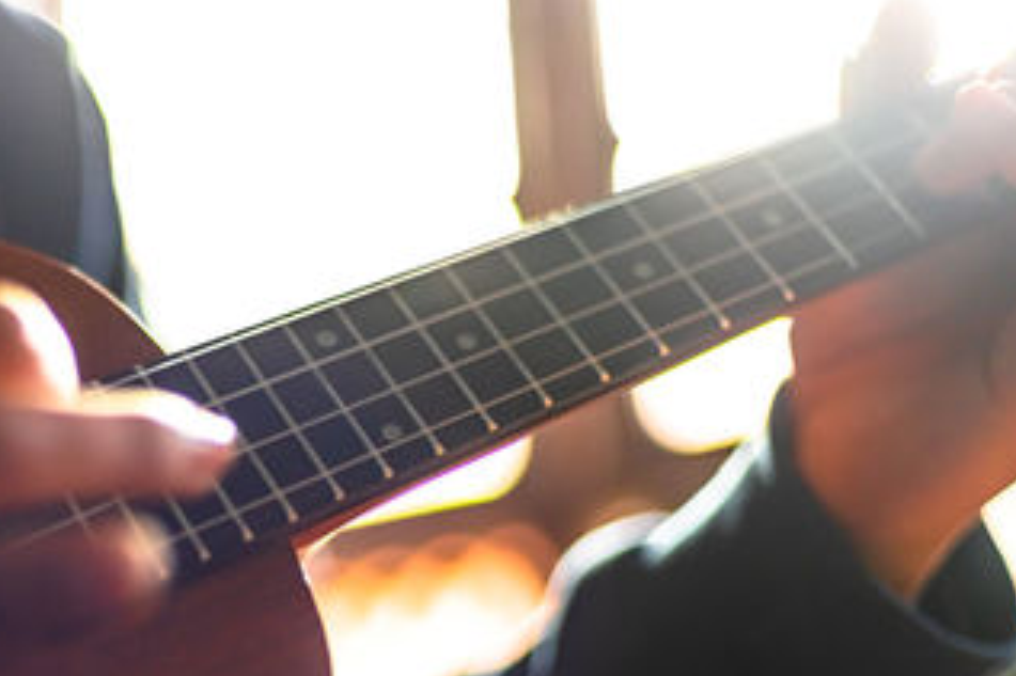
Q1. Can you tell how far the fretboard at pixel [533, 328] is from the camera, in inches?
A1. About 19.7 in

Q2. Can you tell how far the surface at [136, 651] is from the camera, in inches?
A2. About 17.6 in

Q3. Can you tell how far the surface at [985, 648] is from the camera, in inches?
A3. About 20.8 in

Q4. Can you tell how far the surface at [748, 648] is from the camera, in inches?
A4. About 20.9 in

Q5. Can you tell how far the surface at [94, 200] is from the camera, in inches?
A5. About 21.7 in

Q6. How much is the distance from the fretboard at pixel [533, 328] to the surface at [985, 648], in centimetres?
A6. About 13.9 cm

